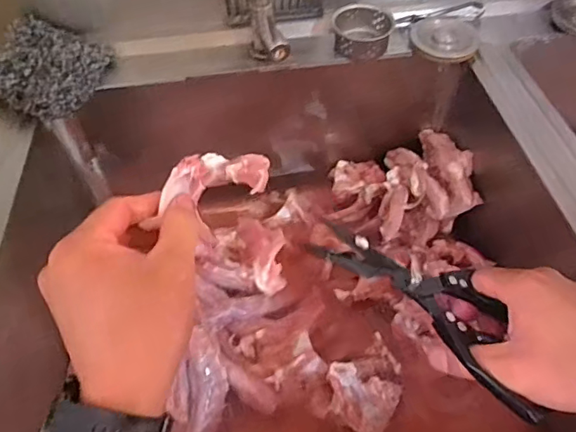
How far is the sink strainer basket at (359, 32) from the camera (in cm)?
61.7
